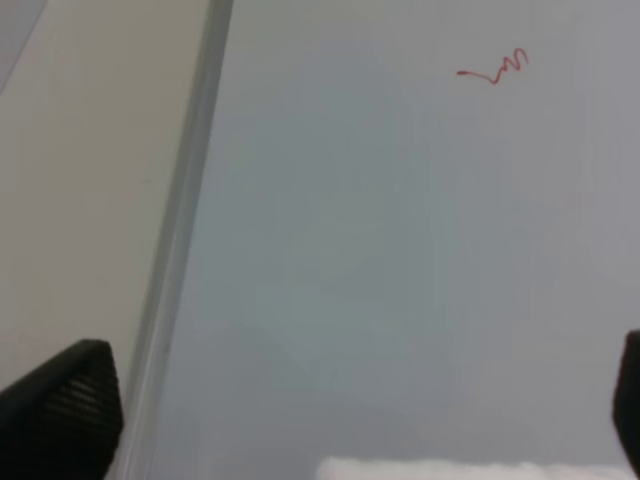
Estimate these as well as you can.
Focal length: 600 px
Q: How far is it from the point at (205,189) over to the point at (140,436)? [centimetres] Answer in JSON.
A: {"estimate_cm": 17.9}
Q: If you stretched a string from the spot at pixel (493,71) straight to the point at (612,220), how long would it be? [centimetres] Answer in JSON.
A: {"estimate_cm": 16.3}
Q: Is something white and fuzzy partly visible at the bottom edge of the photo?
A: Yes, it is.
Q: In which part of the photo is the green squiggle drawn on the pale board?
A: Upper right; the squiggle is red, not green.
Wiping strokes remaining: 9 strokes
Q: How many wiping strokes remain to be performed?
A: 9 strokes
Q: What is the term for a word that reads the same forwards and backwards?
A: A palindrome
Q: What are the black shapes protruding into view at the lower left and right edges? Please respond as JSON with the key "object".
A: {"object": "gripper fingers"}
